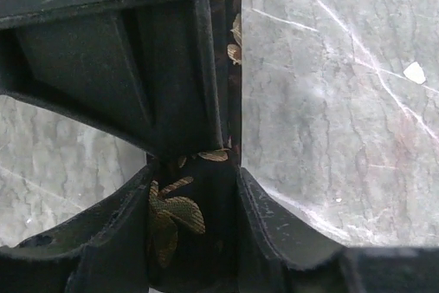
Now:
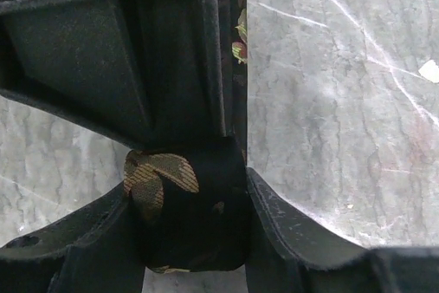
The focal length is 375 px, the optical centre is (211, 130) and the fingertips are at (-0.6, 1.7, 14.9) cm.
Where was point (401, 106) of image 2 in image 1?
[387, 105]
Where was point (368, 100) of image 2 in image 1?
[356, 100]
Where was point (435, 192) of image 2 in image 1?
[418, 186]
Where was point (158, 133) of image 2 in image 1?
[159, 130]
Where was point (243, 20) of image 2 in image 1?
[238, 24]
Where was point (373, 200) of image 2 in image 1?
[360, 194]
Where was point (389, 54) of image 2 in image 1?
[375, 56]
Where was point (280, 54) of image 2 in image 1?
[272, 56]
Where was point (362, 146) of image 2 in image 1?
[350, 143]
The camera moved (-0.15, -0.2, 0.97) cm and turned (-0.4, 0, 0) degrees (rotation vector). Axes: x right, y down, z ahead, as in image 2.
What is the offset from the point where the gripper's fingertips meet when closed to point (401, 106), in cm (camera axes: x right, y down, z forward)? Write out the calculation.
Match in image 1: (387, 105)
Lens distortion: small
Without the rotation = (387, 105) rotated by (0.4, 0, 0) degrees = (387, 102)
Disparity in x = 387 - 401 = -14 px
Pixels from centre = 387 - 211 = 176 px
Depth = (focal length * move right - pixels from centre * move ahead) / disparity = (375 * (-0.15) - 176 * 0.97) / (-14) = (-56.25 - 170.72) / (-14) = -226.97 / (-14) = 16.2 cm
Right of the camera = (x - centre x) * depth / focal length = (401 - 211) * 16.2 / 375 = 8.2 cm
Down from the camera = (y - centre y) * depth / focal length = (106 - 130) * 16.2 / 375 = -1.0 cm
Offset = (right, down, depth) - fingertips = (8.2, -1.0, 16.2) - (-0.6, 1.7, 14.9) = (8.8, -2.7, 1.3) cm
Between the fingers? no
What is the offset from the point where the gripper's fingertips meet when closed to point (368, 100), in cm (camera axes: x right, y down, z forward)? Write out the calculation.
Match in image 1: (356, 100)
Lens distortion: small
Without the rotation = (356, 100) rotated by (0.4, 0, 0) degrees = (356, 97)
Disparity in x = 356 - 368 = -12 px
Pixels from centre = 356 - 211 = 145 px
Depth = (focal length * move right - pixels from centre * move ahead) / disparity = (375 * (-0.15) - 145 * 0.97) / (-12) = (-56.25 - 140.65) / (-12) = -196.9 / (-12) = 16.4 cm
Right of the camera = (x - centre x) * depth / focal length = (368 - 211) * 16.4 / 375 = 6.9 cm
Down from the camera = (y - centre y) * depth / focal length = (100 - 130) * 16.4 / 375 = -1.3 cm
Offset = (right, down, depth) - fingertips = (6.9, -1.3, 16.4) - (-0.6, 1.7, 14.9) = (7.5, -3.0, 1.5) cm
Between the fingers? no
